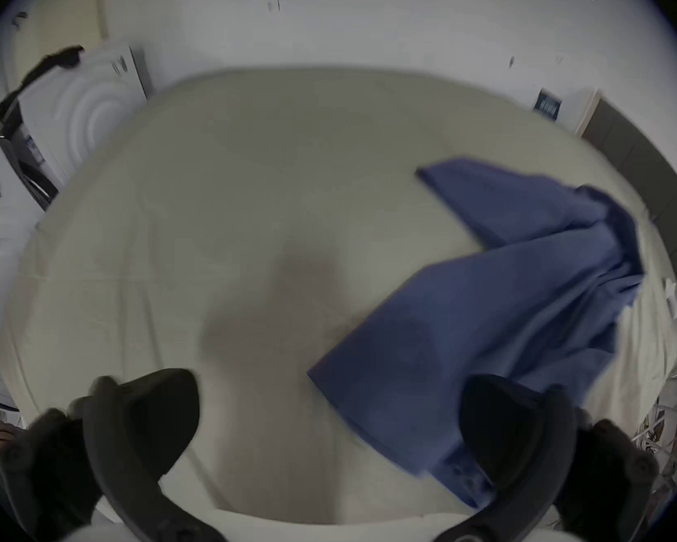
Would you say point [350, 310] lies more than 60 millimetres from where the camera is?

Yes

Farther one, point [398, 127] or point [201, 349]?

Point [398, 127]

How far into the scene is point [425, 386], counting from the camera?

129 millimetres

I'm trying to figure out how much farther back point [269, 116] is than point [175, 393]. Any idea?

254 millimetres

